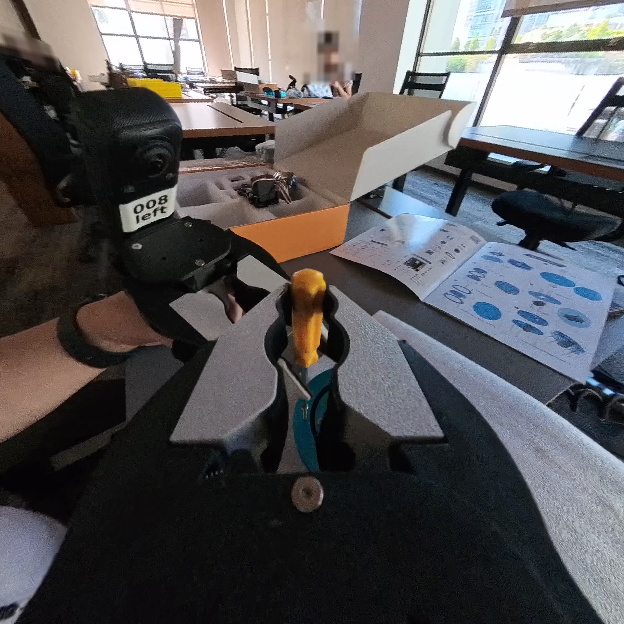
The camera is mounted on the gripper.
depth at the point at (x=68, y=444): 332 mm
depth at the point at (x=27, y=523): 214 mm
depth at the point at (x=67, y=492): 319 mm
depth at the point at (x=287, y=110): 2972 mm
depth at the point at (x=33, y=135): 1332 mm
